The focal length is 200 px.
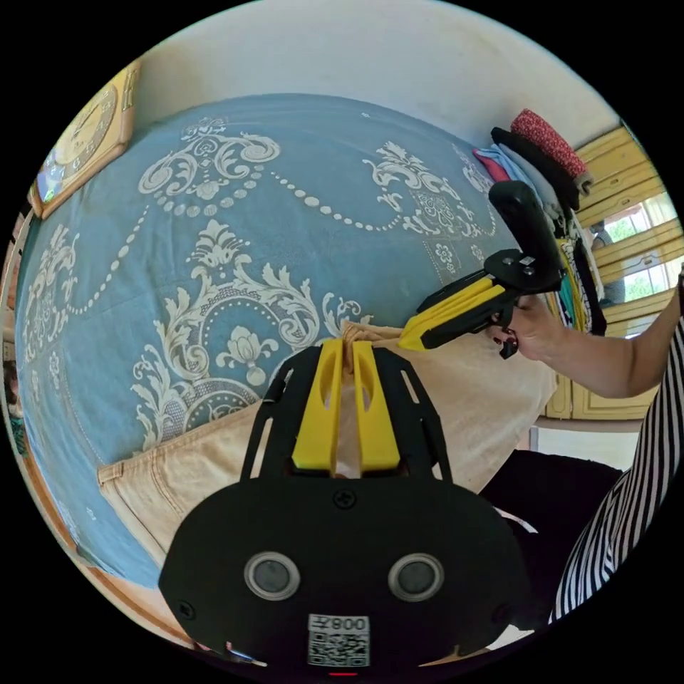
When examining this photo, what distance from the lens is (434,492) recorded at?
1.83 inches

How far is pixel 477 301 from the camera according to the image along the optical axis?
0.448ft

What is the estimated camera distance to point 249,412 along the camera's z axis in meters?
0.139

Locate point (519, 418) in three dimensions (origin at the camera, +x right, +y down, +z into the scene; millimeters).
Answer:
(300, 121, 256)

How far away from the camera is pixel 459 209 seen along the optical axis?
297 mm

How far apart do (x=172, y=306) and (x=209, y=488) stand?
0.165m

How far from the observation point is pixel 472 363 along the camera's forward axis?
232 millimetres

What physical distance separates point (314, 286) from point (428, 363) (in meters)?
0.147

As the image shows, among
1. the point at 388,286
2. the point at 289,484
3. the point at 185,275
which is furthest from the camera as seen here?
the point at 388,286

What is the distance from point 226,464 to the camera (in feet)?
0.411

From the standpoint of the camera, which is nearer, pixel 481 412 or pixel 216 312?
pixel 216 312

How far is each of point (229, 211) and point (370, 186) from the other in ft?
0.632

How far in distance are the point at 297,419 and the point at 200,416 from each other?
0.429ft

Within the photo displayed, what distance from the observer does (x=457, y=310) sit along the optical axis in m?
0.143

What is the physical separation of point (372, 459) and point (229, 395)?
0.143 metres

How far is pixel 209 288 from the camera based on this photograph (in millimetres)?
155

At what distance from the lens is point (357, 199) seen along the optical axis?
218 mm

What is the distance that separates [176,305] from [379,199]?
0.915ft

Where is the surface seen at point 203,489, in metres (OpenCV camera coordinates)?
(-0.121, 0.119, 0.117)

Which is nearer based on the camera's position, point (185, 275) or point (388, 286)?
point (185, 275)

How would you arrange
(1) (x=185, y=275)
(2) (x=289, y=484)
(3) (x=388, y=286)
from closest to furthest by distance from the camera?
(2) (x=289, y=484)
(1) (x=185, y=275)
(3) (x=388, y=286)

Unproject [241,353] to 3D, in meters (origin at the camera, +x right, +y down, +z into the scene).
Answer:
(-0.092, 0.004, 0.161)
